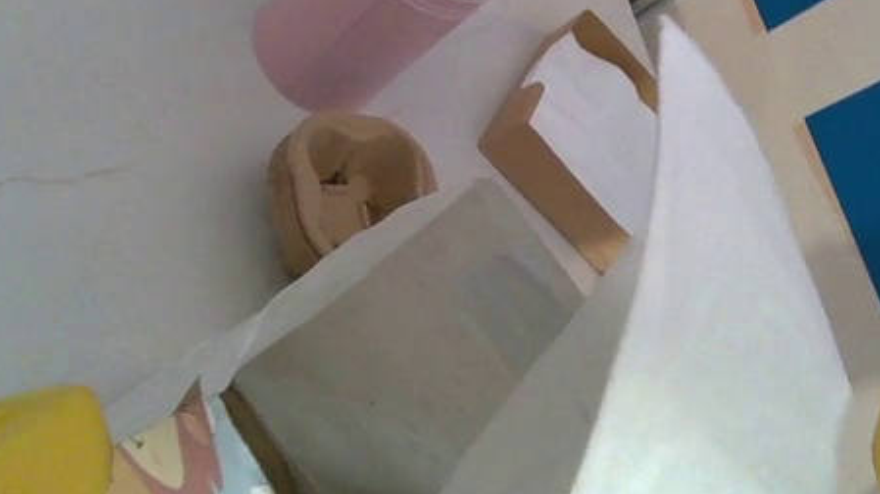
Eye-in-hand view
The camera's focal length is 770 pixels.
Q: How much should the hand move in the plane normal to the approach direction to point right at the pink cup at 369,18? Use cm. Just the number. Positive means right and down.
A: [-7.2, 7.1]
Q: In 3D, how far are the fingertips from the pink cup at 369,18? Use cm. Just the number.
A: 40.8
